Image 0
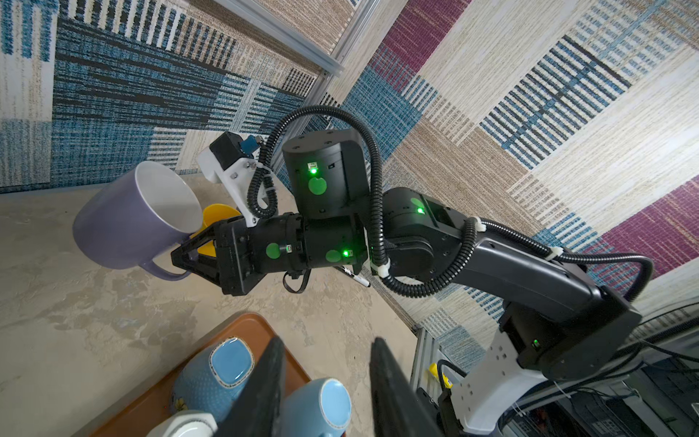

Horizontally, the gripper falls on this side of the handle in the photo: right
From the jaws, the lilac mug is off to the left as seen in the photo.
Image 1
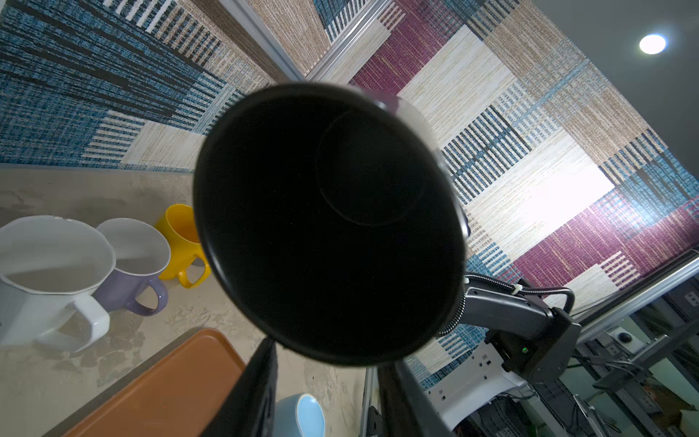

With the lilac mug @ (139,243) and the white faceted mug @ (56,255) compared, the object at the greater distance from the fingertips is the lilac mug.
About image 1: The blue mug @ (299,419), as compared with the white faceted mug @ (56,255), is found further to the right in the image.
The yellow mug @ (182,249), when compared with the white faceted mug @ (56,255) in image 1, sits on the right.
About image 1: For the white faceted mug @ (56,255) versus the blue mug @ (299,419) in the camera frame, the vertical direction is up.
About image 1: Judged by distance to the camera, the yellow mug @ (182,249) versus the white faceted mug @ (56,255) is farther.
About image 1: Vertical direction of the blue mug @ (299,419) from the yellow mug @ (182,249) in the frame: down
